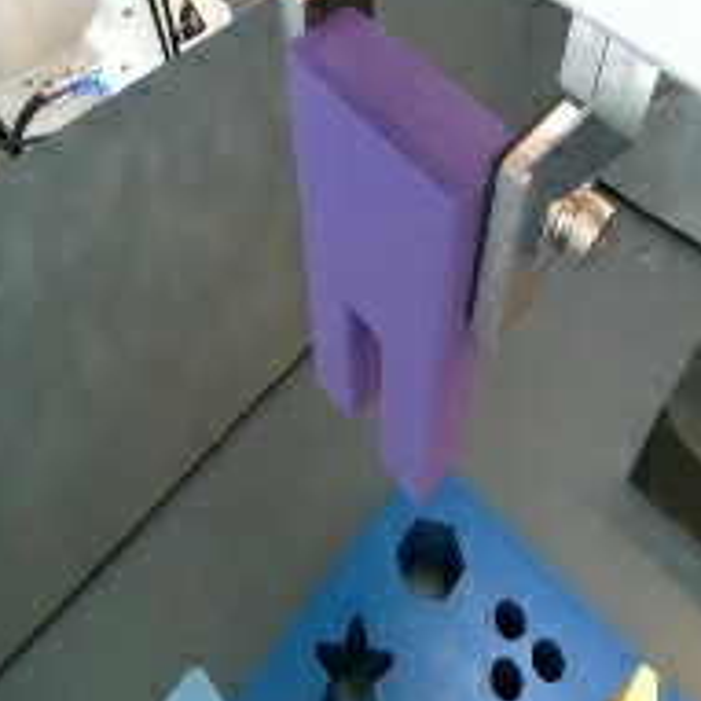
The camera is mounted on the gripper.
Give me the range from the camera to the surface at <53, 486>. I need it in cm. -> 40.3 cm
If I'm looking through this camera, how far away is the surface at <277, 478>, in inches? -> 17.8 in
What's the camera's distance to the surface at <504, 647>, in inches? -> 13.1 in
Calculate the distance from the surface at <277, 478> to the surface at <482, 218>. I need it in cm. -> 35.7 cm
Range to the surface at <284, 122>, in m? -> 0.492 m
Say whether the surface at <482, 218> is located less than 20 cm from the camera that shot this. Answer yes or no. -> yes
